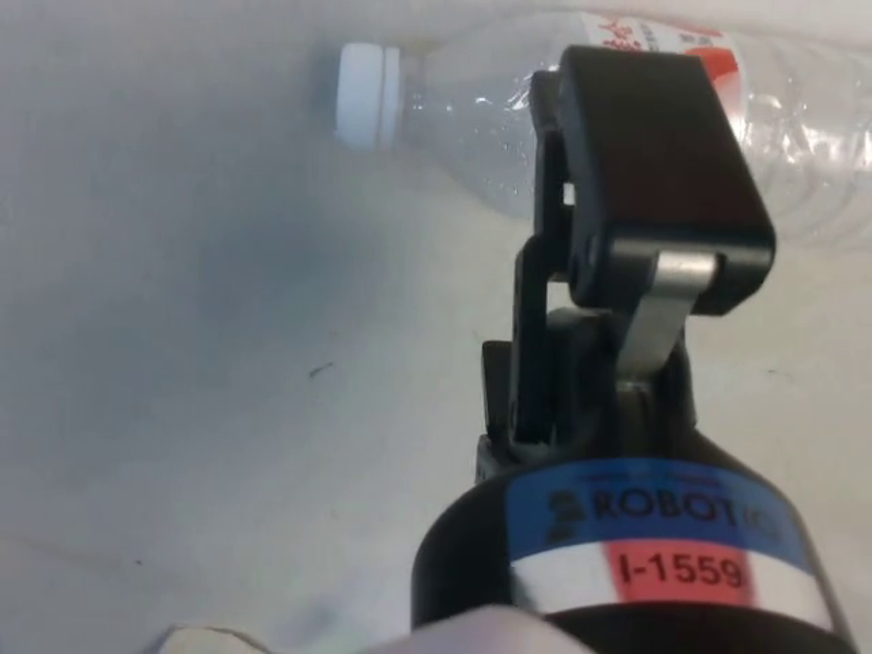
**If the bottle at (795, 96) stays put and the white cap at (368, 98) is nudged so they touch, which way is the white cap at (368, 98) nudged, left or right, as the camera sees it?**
right

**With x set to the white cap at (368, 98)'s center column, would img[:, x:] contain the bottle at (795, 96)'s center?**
yes

